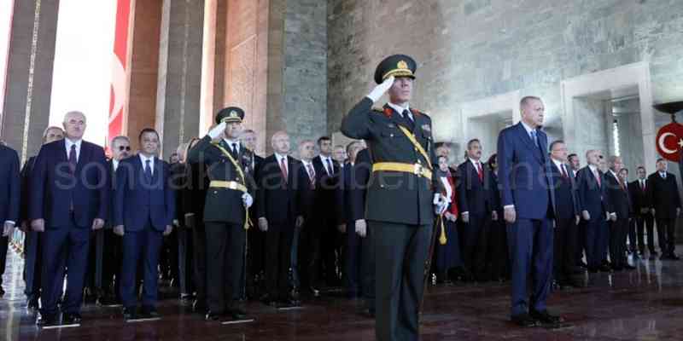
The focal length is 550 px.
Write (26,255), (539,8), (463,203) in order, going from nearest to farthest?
(26,255)
(463,203)
(539,8)

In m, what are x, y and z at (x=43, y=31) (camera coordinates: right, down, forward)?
(-7.58, -3.52, 13.87)

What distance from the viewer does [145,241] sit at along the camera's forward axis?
177 inches

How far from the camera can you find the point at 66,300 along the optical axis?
4055 mm

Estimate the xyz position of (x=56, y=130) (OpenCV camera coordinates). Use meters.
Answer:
(-2.69, -0.38, 5.17)

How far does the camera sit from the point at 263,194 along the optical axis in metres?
4.97

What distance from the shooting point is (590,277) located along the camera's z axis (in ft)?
21.9

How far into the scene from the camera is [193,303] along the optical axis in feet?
17.0

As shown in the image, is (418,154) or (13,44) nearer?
(418,154)

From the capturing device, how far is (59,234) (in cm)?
407

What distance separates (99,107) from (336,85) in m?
7.69

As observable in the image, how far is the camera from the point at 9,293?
19.4ft

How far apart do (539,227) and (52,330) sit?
136 inches

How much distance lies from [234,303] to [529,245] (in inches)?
86.6

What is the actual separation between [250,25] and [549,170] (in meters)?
13.1

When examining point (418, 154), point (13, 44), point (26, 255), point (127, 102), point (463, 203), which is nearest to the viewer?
point (418, 154)

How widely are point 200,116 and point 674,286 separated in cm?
1406

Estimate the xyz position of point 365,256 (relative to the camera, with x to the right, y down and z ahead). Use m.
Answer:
(0.21, 0.73, 4.66)

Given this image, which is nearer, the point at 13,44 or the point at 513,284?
the point at 513,284

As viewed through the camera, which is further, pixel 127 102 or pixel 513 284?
pixel 127 102

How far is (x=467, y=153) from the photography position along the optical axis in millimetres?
6922

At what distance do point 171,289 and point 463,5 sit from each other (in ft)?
28.5

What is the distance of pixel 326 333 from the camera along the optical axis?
3432 millimetres
